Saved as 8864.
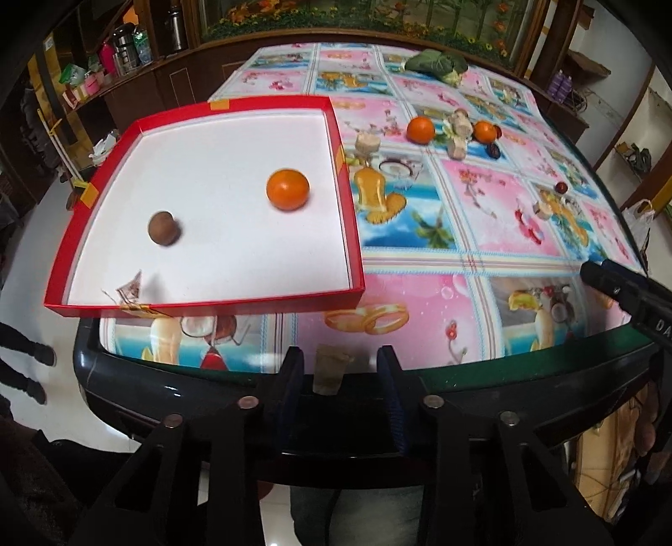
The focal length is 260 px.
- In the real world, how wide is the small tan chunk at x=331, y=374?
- About 1.9 cm.
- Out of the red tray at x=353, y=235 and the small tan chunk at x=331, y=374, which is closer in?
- The small tan chunk.
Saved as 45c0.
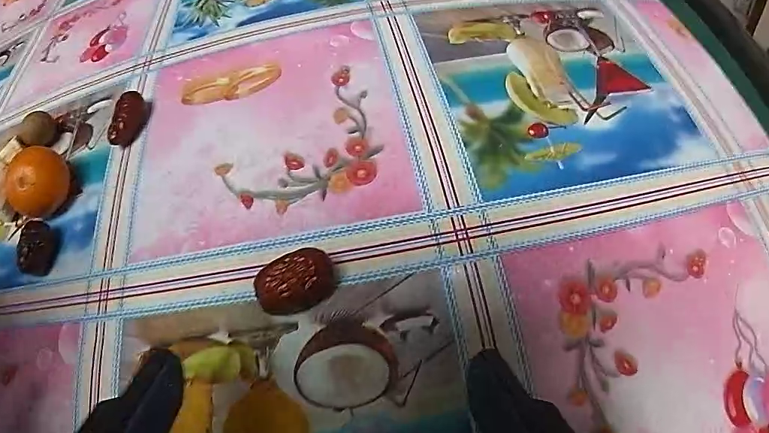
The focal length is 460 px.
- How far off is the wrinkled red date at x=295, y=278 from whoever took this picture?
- About 14.9 cm.
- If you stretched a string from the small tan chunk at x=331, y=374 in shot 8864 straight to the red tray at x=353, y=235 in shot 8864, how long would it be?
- About 9.5 cm.
